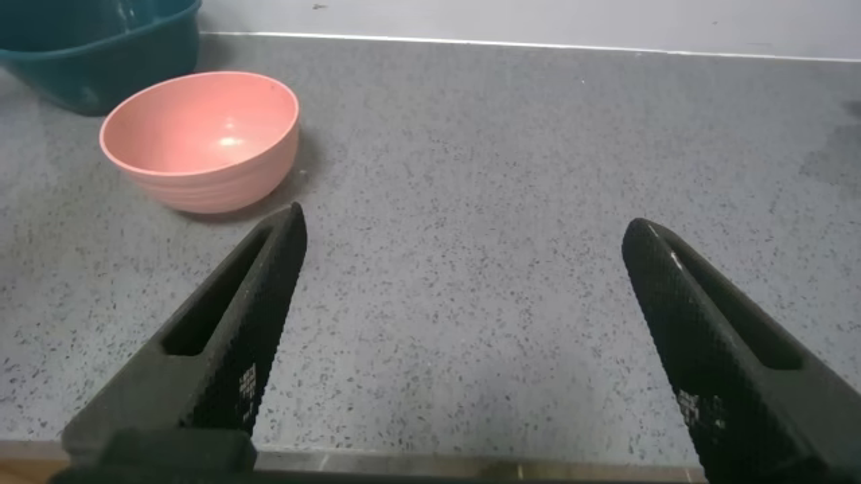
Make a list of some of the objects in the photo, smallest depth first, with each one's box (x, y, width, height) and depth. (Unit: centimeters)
pink bowl: [100, 71, 199, 143], 42.6 cm
teal plastic basin: [0, 0, 200, 116], 42.8 cm

